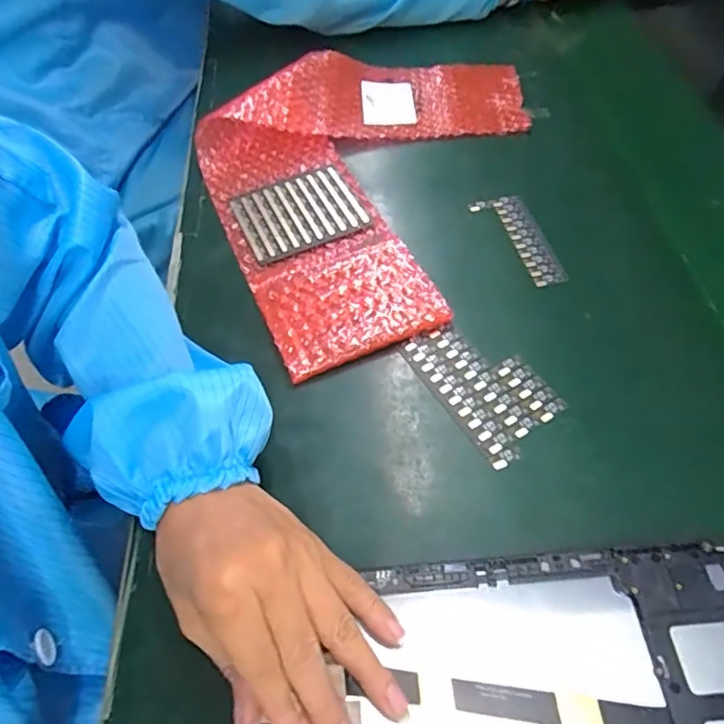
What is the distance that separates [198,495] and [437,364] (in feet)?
0.572

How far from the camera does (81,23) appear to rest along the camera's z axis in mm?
673

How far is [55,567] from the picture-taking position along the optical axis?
0.310 m

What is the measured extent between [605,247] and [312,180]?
0.247 metres

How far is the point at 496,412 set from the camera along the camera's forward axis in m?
0.346

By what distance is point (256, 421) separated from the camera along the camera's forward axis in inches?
12.09

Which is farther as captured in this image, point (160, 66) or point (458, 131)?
point (160, 66)

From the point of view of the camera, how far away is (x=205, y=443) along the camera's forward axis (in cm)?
28.3

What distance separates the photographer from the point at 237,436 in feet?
0.976

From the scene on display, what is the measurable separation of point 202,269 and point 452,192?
0.218 meters

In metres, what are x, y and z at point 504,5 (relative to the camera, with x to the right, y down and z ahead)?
(0.161, -0.404, 0.629)

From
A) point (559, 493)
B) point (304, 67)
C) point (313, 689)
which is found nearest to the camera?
point (313, 689)

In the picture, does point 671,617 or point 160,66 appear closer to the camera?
point 671,617

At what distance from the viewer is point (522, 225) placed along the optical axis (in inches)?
17.22

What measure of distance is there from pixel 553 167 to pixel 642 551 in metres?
0.352

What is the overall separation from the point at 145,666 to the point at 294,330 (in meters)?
0.213

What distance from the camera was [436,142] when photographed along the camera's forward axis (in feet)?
1.658

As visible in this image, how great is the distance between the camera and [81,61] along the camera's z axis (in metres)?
0.686

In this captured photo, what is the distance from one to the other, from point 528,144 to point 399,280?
0.222 m

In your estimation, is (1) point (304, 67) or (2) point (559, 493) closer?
(2) point (559, 493)

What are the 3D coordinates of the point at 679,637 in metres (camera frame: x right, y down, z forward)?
(0.147, 0.128, 0.258)

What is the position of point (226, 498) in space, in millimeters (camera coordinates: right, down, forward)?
(-67, 68, 276)

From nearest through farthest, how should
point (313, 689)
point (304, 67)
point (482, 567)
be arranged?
point (313, 689) < point (482, 567) < point (304, 67)
